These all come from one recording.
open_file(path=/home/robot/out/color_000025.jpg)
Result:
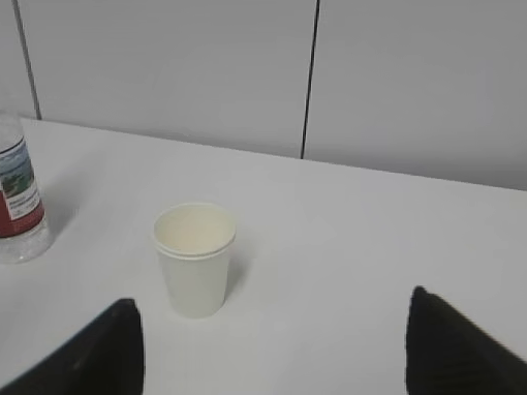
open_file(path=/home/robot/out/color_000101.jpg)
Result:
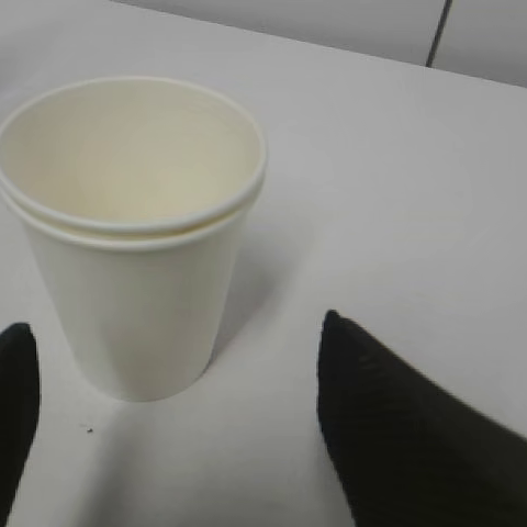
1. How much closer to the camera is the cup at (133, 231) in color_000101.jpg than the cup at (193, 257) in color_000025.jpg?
29.8cm
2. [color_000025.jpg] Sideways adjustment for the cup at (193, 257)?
Left: 6.3cm
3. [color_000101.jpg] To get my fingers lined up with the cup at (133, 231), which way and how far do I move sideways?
Left: 1.0cm
